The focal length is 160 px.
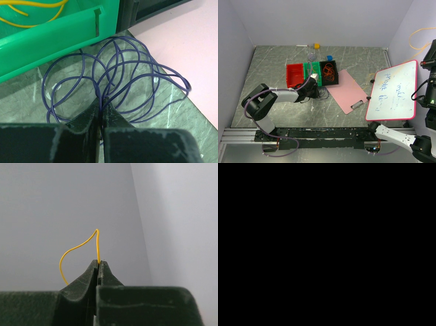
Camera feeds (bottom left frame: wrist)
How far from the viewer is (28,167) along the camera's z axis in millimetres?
643

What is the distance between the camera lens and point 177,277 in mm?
561

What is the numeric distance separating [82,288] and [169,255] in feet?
1.788

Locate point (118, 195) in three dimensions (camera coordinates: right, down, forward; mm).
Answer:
(42, -224, 733)

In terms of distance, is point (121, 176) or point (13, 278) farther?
point (13, 278)

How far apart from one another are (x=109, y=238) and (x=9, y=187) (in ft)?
1.604

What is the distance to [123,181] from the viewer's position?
717 mm

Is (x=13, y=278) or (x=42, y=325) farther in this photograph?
(x=13, y=278)

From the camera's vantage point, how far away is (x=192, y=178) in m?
0.358

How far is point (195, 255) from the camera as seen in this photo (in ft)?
1.368

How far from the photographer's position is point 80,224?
744 mm

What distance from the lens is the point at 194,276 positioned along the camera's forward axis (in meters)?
0.451

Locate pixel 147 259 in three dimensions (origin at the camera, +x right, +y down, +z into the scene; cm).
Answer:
(20.4, 8.1, 86.0)

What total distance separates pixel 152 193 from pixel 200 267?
0.304 m

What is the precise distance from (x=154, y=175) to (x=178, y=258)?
28.0 cm

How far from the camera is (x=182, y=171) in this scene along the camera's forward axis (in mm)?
387

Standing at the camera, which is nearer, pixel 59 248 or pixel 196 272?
pixel 196 272

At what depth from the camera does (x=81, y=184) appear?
69.3 centimetres

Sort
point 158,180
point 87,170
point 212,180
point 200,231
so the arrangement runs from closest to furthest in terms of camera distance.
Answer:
point 212,180 < point 200,231 < point 158,180 < point 87,170

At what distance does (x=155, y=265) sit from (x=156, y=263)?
0.037 meters

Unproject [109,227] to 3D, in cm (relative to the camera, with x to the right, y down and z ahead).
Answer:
(0.3, -8.3, 77.2)

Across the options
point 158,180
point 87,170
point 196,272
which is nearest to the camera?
point 196,272

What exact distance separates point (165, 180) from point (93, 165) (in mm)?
349
